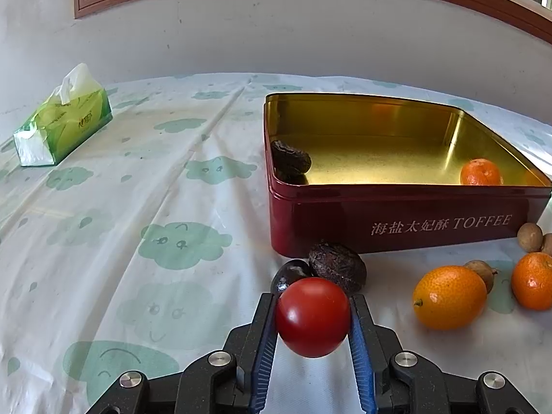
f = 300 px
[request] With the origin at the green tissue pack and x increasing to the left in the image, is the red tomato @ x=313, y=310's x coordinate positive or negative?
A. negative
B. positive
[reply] A
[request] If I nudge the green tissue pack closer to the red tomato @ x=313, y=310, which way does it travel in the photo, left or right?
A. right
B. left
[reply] A
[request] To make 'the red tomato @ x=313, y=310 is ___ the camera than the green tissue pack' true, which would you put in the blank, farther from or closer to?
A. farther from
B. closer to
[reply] B
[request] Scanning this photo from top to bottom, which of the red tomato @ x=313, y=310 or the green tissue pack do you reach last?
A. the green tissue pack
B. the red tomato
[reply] B
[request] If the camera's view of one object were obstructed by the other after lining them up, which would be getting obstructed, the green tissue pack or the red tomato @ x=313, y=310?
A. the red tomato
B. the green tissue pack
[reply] B
